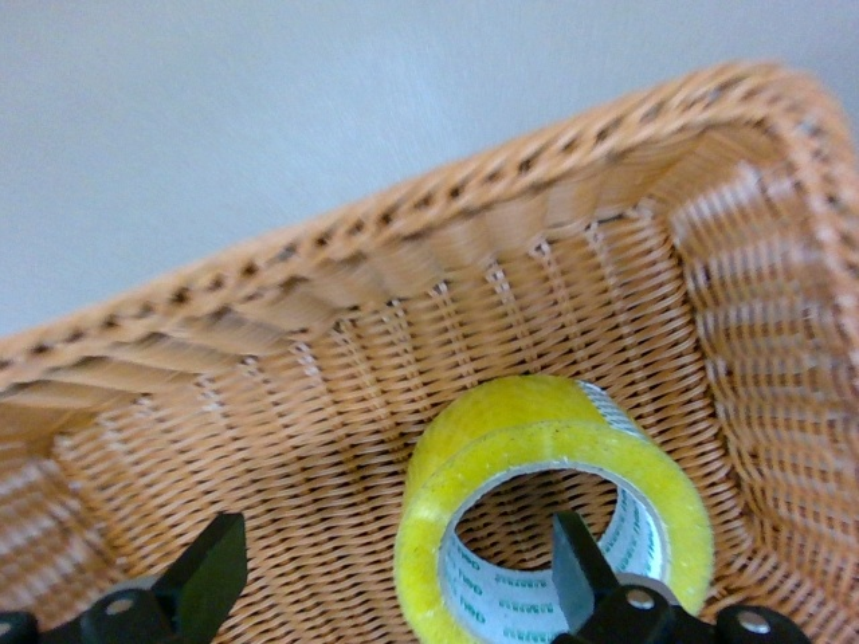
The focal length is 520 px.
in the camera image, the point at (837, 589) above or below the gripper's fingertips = below
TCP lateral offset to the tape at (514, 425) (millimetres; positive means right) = 35
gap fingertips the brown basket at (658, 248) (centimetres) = 15
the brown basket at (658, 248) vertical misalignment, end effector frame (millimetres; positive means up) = 90
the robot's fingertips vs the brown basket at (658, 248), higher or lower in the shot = lower
